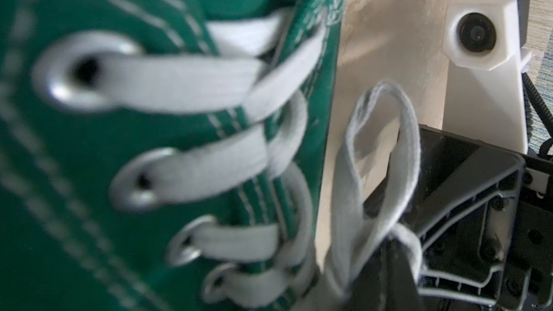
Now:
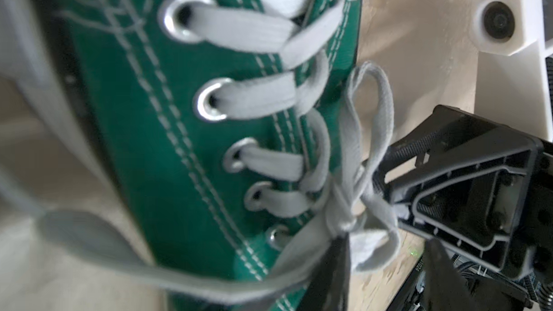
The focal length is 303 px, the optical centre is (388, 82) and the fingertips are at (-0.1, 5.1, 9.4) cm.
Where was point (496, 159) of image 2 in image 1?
[490, 186]
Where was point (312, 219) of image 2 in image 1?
[296, 302]
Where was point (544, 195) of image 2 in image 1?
[533, 214]
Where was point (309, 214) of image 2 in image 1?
[290, 295]
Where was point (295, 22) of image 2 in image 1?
[262, 60]
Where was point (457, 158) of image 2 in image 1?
[452, 194]
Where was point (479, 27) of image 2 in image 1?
[454, 40]
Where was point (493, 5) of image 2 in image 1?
[470, 17]
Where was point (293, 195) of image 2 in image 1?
[266, 276]
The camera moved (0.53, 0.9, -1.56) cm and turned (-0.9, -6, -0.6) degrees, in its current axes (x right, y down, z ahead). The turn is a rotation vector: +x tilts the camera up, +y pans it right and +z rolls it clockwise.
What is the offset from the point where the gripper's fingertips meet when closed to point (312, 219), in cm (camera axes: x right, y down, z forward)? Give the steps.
In image 1: (296, 302)
Lens distortion: small
Corrected for the turn = (296, 302) rotated by (0.9, 6, 0.6) degrees = (328, 289)
Parallax in y = 289 - 219 = 70 px
Pixels from centre = 289 - 82 = 207 px
Depth = (focal length * move down - pixels from centre * move ahead) / parallax = (303 * 0.9 - 207 * (-1.56)) / 70 = (272.7 - (-322.92)) / 70 = 595.62 / 70 = 8.5 cm
Right of the camera ~ -2.1 cm
Down from the camera ~ 3.6 cm
Offset = (right, down, depth) - fingertips = (-2.1, 3.6, 8.5) - (-0.1, 5.1, 9.4) = (-2.0, -1.5, -0.9) cm
Between the fingers? maybe
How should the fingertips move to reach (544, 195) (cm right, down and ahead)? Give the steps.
In image 1: (533, 214)
Lens distortion: small
Corrected for the turn = (533, 214) rotated by (0.9, 6, 0.6) degrees = (572, 218)
Parallax in x = 572 - 544 = 28 px
Pixels from centre = 572 - 388 = 184 px
Depth = (focal length * move right - pixels from centre * move ahead) / parallax = (303 * 0.53 - 184 * (-1.56)) / 28 = (160.59 - (-287.04)) / 28 = 447.63 / 28 = 16.0 cm
Right of the camera ~ 8.3 cm
Down from the camera ~ 5.6 cm
Offset = (right, down, depth) - fingertips = (8.3, 5.6, 16.0) - (-0.1, 5.1, 9.4) = (8.4, 0.5, 6.6) cm
Between the fingers? no
